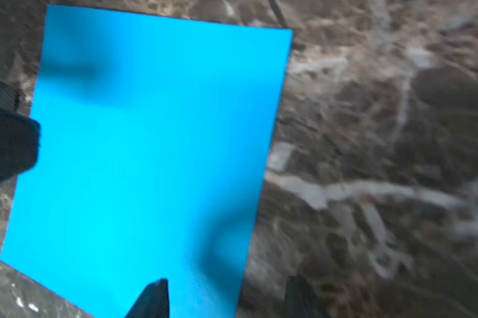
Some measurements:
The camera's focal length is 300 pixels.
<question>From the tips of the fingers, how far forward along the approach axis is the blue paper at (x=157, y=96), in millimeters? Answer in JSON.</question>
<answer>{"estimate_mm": 51}</answer>
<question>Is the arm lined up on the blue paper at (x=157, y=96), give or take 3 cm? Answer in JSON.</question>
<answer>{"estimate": false}</answer>
